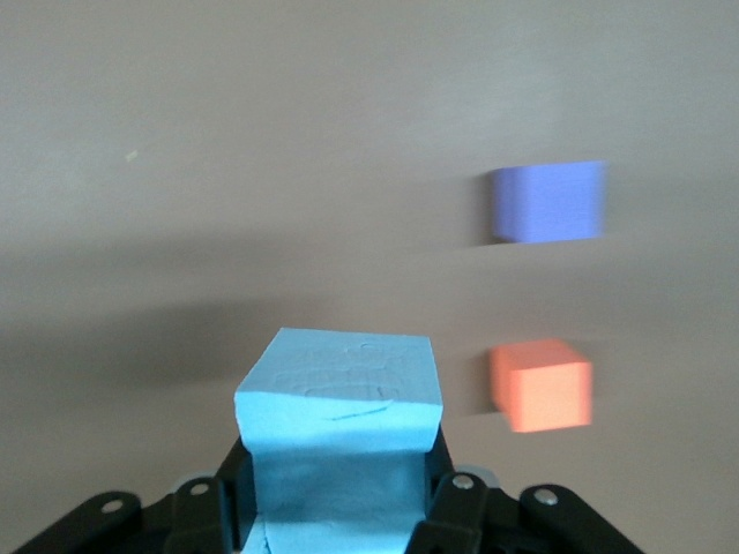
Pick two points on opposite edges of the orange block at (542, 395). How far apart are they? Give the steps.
True span ≈ 8.1 cm
Opposite edges: (535, 340), (547, 428)
Apparent span = sqrt((547 - 535)^2 + (428 - 340)^2) = 89 px
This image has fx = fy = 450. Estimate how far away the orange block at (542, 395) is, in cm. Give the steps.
Distance = focal length * true span / apparent span = 450 * 8.1 / 89 = 41.0 cm
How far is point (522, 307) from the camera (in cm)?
42.2
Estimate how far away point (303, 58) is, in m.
0.358
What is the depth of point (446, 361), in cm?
42.8
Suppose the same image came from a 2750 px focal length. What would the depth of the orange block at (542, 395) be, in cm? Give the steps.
Distance = focal length * true span / apparent span = 2750 * 8.1 / 89 = 250.3 cm
